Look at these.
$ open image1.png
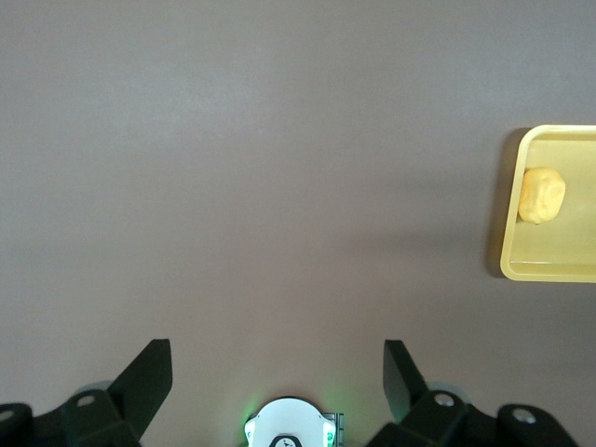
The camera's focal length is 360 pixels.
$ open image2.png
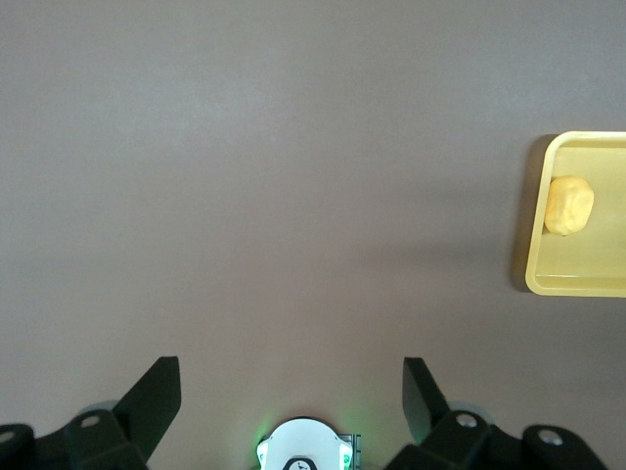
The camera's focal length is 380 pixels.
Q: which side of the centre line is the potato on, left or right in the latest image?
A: right
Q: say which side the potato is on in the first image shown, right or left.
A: right
